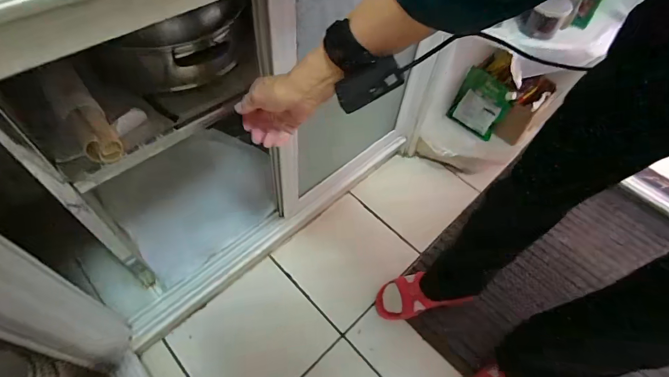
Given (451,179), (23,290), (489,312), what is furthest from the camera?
(451,179)

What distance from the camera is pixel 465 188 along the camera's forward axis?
115.1 centimetres

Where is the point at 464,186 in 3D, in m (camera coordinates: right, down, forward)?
(0.420, -0.007, 1.154)

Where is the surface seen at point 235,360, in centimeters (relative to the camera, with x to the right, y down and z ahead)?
(-22.7, 39.4, 82.1)

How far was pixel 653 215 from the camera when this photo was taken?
1.099 meters

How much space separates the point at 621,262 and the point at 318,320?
0.899 metres

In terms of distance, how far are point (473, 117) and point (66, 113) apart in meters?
1.010

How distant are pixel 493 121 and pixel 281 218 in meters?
0.699

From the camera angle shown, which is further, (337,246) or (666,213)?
(666,213)

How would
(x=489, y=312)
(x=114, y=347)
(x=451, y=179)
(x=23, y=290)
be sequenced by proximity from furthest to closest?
(x=451, y=179) > (x=489, y=312) > (x=114, y=347) > (x=23, y=290)

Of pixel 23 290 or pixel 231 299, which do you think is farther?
pixel 231 299

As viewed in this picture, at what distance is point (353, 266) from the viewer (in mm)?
979

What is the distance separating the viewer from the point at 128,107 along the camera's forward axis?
57.6 centimetres

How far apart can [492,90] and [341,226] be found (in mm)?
579

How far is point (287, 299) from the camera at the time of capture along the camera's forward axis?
90.4cm

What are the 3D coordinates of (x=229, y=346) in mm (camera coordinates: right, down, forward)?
(-247, 369, 837)

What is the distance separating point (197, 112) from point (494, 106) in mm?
850

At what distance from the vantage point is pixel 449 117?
1137mm

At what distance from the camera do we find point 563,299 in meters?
0.895

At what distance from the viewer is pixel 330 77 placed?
0.408m

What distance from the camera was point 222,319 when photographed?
34.07 inches

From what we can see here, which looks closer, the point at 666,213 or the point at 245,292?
the point at 245,292

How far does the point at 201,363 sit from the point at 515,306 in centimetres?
76.0
